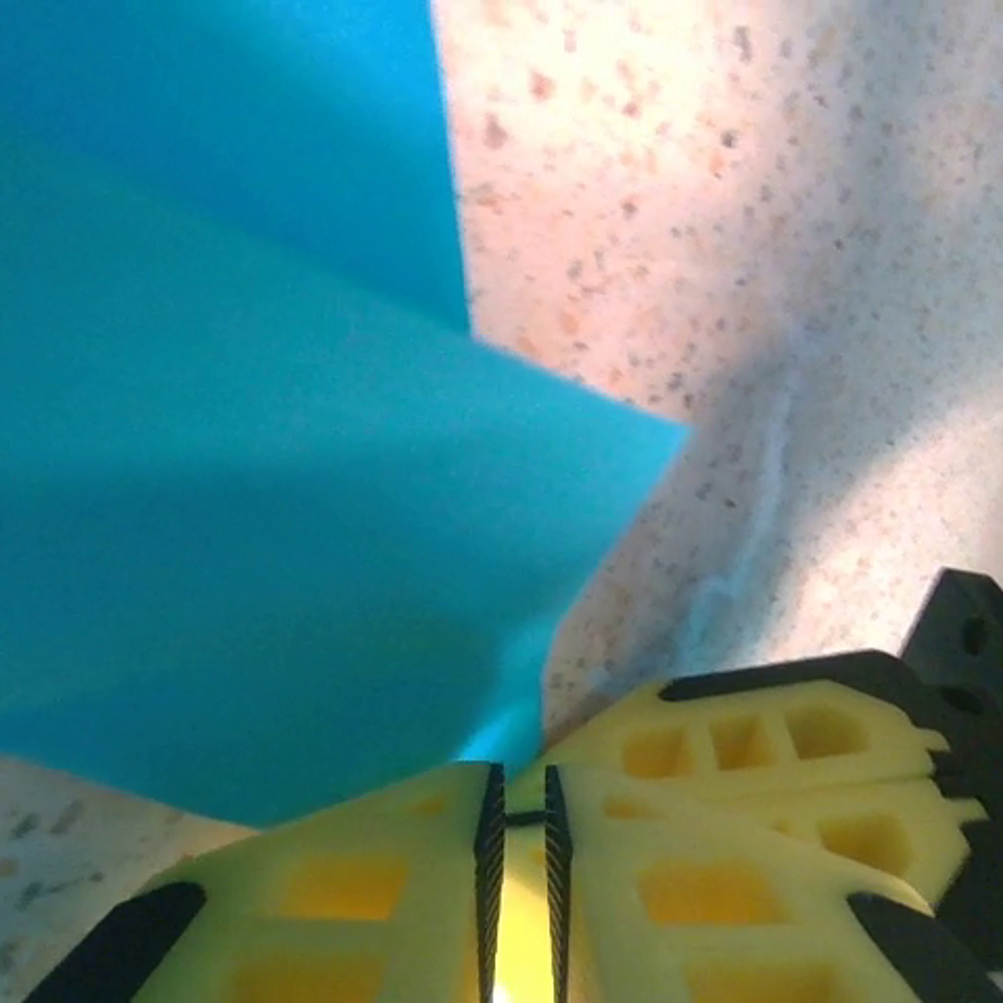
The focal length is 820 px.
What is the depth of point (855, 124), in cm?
12.8
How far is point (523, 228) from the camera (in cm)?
8.1
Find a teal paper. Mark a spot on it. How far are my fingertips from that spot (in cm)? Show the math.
Where the fingertips would meet: at (525, 799), depth ≈ 9.3 cm
Teal paper: at (218, 538), depth ≈ 6.5 cm
Ahead = object depth - fingertip depth = 6.5 - 9.3 = -2.8 cm
Right of the fingertips ≈ -2.5 cm
Down from the fingertips ≈ -3.1 cm
Distance = √(ahead² + right² + down²) = √((-2.8)² + (-2.5)² + (-3.1)²) = 4.9 cm
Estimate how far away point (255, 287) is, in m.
0.061
